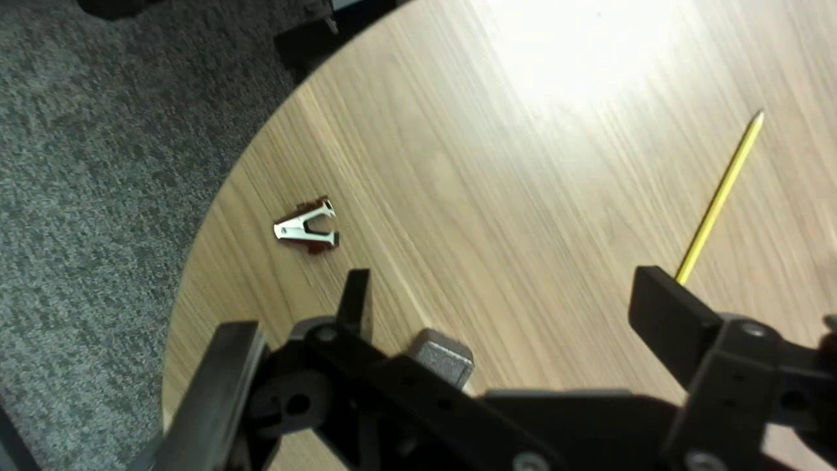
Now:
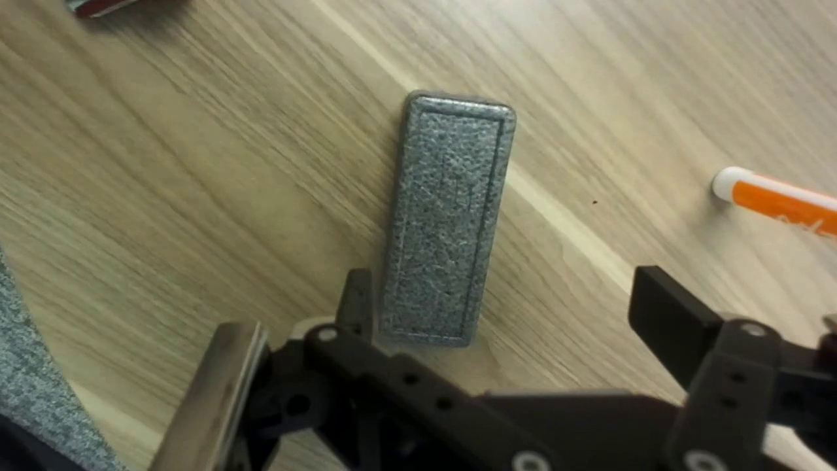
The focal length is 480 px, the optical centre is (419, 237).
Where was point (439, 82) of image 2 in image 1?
[445, 327]
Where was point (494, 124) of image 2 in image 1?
[465, 366]
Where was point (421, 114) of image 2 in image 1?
[430, 348]
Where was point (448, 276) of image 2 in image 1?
hidden
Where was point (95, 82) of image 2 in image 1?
[267, 264]
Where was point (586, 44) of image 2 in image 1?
[527, 336]
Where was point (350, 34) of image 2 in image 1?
[408, 289]
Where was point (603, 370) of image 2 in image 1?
out of view
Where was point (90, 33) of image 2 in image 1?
[278, 242]
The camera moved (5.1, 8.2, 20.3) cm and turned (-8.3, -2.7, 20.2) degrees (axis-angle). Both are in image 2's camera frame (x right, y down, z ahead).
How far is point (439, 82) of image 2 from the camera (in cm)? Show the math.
Match in image 1: (445, 327)
Lens distortion: small
Corrected for the turn = (445, 327) rotated by (8.3, 2.7, -20.2) degrees = (484, 240)
Shift in y = 240 - 82 = 158 px
Pixels from centre = 240 - 237 = 3 px
Depth = (focal length · move down - pixels from centre · move ahead) / shift = (480 · 8.2 - 3 · 20.3) / 158 = (3936 - 60.9) / 158 = 3875.1 / 158 = 24.5 cm
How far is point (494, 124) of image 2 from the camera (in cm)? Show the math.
Match in image 1: (465, 366)
Lens distortion: small
Corrected for the turn = (465, 366) rotated by (8.3, 2.7, -20.2) degrees = (515, 269)
Shift in y = 269 - 124 = 145 px
Pixels from centre = 269 - 237 = 32 px
Depth = (focal length · move down - pixels from centre · move ahead) / shift = (480 · 8.2 - 32 · 20.3) / 145 = (3936 - 649.6) / 145 = 3286.4 / 145 = 22.7 cm
